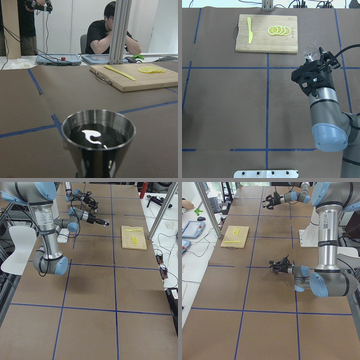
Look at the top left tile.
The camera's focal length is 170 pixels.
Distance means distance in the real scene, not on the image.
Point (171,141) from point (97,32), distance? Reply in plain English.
As the crow flies, point (171,141) to point (97,32) is 55.1 inches.

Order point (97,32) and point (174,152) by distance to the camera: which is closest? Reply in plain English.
Looking at point (97,32) and point (174,152), what sits nearer the lens is point (174,152).

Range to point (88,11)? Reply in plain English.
In this image, the depth of point (88,11) is roughly 104.4 inches.

